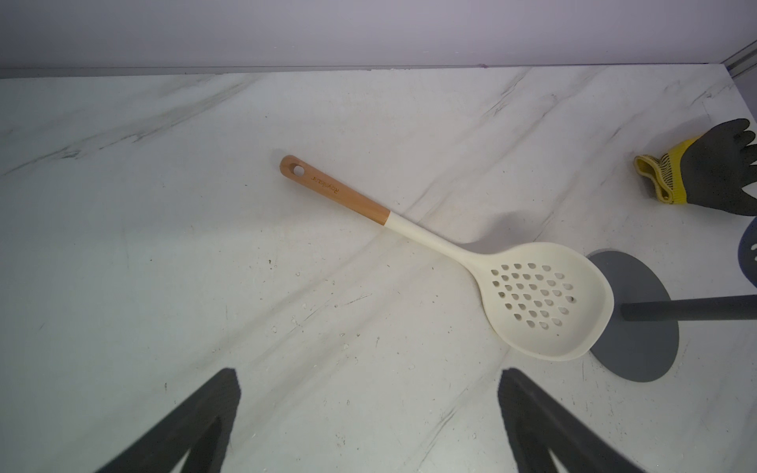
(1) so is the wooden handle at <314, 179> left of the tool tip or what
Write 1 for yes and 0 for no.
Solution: 1
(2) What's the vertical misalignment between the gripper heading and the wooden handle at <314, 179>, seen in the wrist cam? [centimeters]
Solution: up by 0.9 centimeters
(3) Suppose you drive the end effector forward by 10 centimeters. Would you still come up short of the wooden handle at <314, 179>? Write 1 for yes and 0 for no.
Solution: 1
